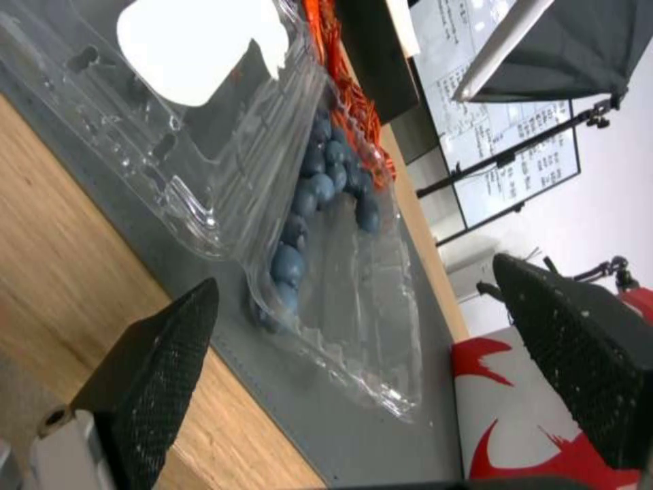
Of the point at [605, 378] and the white label located at [196, 47], the one in front from the camera's view is the point at [605, 378].
Of the point at [67, 335] and the point at [467, 413], the one in front from the camera's view is the point at [67, 335].
Seen from the camera, the point at [166, 94] lies at a depth of 116 millimetres.
Of the pair the point at [574, 352] and the point at [463, 154], the one farther out is the point at [463, 154].
The point at [539, 201] appears at a camera distance of 2649 millimetres.
The segment joining the point at [67, 335] and the white label located at [196, 47] has a length of 93 millimetres.
The point at [467, 413] and the point at [574, 352] sit about 453 millimetres from each other.
